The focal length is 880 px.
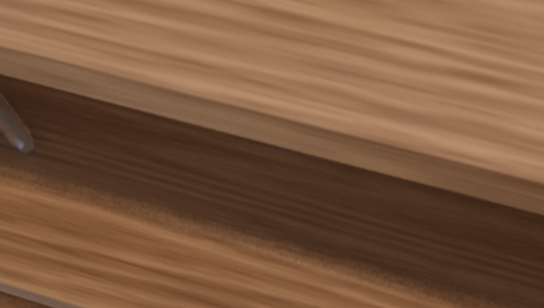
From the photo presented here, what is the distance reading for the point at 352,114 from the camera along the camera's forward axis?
0.664 feet

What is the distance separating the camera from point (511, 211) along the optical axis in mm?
406

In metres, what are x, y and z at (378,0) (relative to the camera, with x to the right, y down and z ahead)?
(0.026, -0.038, 0.219)

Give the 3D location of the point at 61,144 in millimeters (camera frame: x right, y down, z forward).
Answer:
(-102, -5, 420)

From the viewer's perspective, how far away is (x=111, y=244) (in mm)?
394

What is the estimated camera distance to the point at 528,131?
0.658 feet

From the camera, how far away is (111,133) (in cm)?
42.4

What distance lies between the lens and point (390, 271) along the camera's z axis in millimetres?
390

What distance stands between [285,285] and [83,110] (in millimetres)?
134

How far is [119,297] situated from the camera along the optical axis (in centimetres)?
38.1

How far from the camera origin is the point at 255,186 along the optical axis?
16.15 inches
